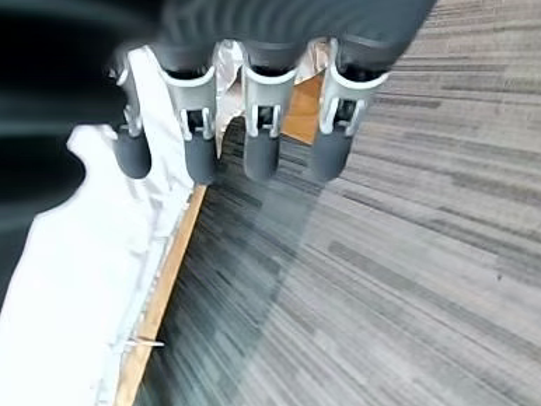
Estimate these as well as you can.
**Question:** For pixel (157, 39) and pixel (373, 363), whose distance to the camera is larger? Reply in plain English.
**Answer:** Pixel (373, 363) is more distant.

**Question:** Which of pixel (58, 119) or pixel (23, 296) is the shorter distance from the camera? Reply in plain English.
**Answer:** Closer: pixel (58, 119)

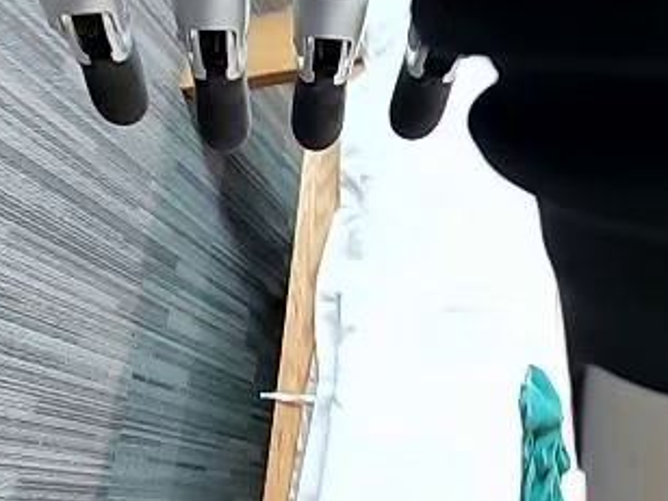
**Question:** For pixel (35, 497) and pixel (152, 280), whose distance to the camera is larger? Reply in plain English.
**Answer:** Pixel (152, 280) is more distant.

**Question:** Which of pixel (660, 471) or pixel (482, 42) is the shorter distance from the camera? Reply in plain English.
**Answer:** Closer: pixel (482, 42)

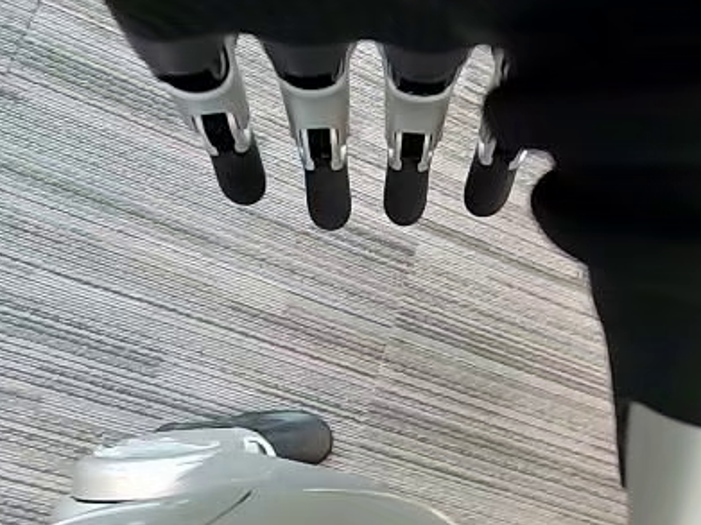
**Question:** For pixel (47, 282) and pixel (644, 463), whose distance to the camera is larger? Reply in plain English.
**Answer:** Pixel (47, 282) is more distant.

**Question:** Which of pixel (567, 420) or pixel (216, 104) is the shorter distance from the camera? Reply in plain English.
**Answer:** Closer: pixel (216, 104)

